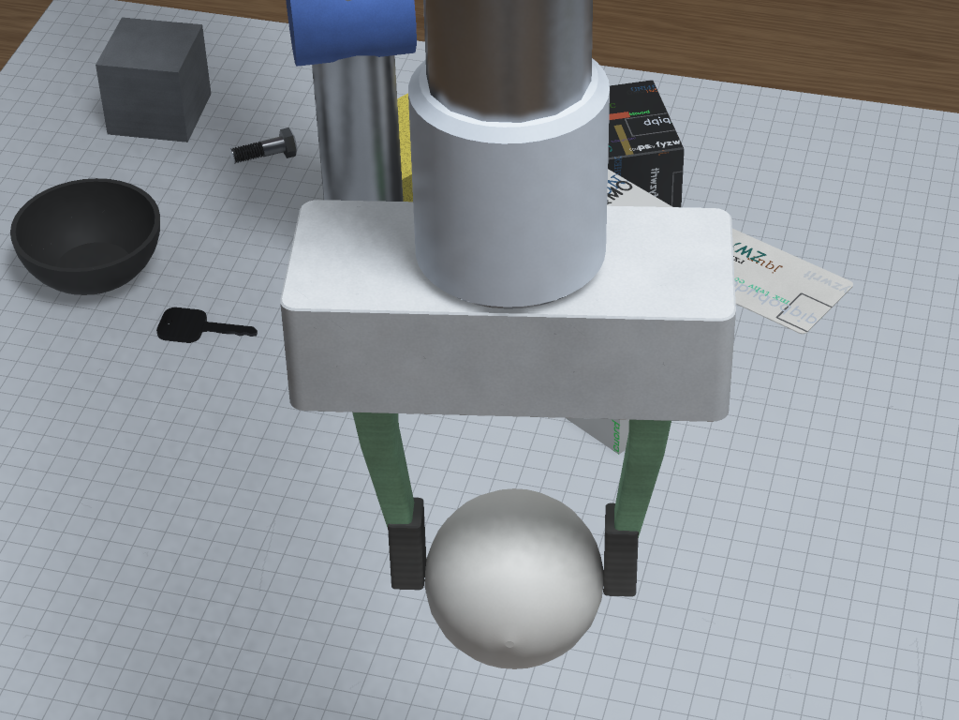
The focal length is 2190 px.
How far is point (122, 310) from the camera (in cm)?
122.1
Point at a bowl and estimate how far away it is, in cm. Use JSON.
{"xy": [86, 234], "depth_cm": 126.0}
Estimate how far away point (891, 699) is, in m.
1.006
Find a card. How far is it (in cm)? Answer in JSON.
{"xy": [783, 284], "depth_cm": 122.3}
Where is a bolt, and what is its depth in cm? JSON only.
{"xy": [267, 147], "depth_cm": 131.2}
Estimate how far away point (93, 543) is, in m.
1.090
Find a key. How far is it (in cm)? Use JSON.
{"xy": [194, 325], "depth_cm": 120.5}
